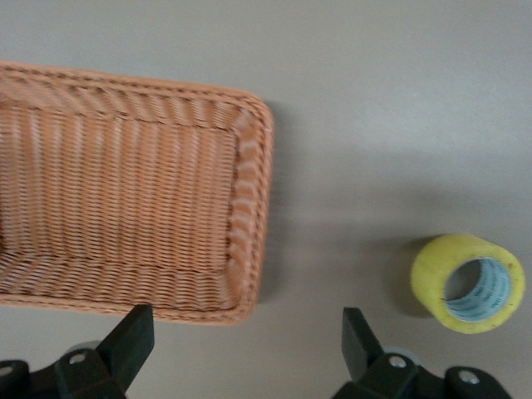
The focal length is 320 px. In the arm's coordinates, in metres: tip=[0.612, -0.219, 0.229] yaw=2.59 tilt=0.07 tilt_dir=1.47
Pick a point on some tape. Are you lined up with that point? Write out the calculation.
Tape: pixel (495, 297)
Spot straight below the gripper: (253, 239)
Gap right in the picture ≈ 0.288 m
Gap up in the picture ≈ -0.089 m
Picture right, in the arm's axes = (cos(yaw), sin(yaw)) = (cos(2.59), sin(2.59)) = (-0.852, 0.524)
Picture up, in the arm's axes = (-sin(yaw), cos(yaw)) = (-0.524, -0.852)
Move = gap right × picture right + gap up × picture up = 0.288 × (-0.852, 0.524) + (-0.089) × (-0.524, -0.852) = (-0.199, 0.227) m
Goal = tip + move = (0.612, -0.219) + (-0.199, 0.227) = (0.413, 0.008) m
Length of the move = √((-0.199)² + 0.227²) = 0.302 m
Lined up (within 0.02 m)? 0.302 ≥ 0.02, so no
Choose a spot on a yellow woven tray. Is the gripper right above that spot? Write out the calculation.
Yellow woven tray: pixel (135, 178)
Spot straight below the gripper: (253, 239)
Gap right in the picture ≈ -0.135 m
Gap up in the picture ≈ 0.061 m
Picture right, in the arm's axes = (cos(yaw), sin(yaw)) = (cos(2.59), sin(2.59)) = (-0.852, 0.524)
Picture up, in the arm's axes = (-sin(yaw), cos(yaw)) = (-0.524, -0.852)
Move = gap right × picture right + gap up × picture up = -0.135 × (-0.852, 0.524) + 0.061 × (-0.524, -0.852) = (0.083, -0.123) m
Goal = tip + move = (0.612, -0.219) + (0.083, -0.123) = (0.695, -0.342) m
Length of the move = √(0.083² + (-0.123)²) = 0.148 m
Lined up (within 0.02 m)? 0.148 ≥ 0.02, so no
